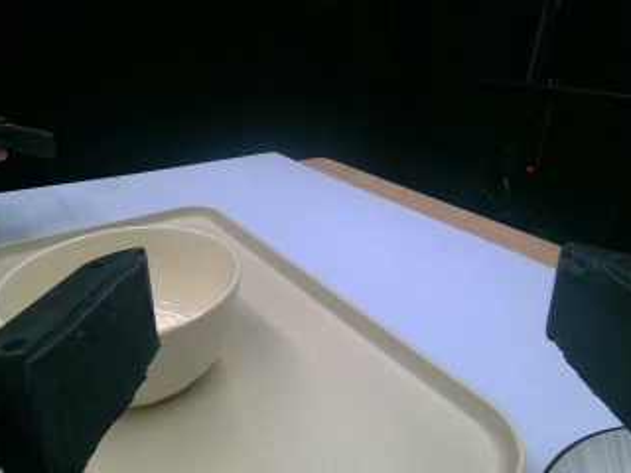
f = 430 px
[INFO] depth reading for the cream tray at (338,393): 24.2 cm.
[INFO] farther target (the spot at pixel (614,276), the cream bowl at (196,332)): The cream bowl at (196,332).
[INFO] depth diff the spot at pixel (539,180) - the spot at pixel (129,95): 112.5 cm.
[INFO] the spot at pixel (213,306) or the spot at pixel (499,125) farther away: The spot at pixel (499,125).
[INFO] range to the spot at pixel (523,430): 22.7 cm.
[INFO] the spot at pixel (468,46) range from camera: 143.5 cm.
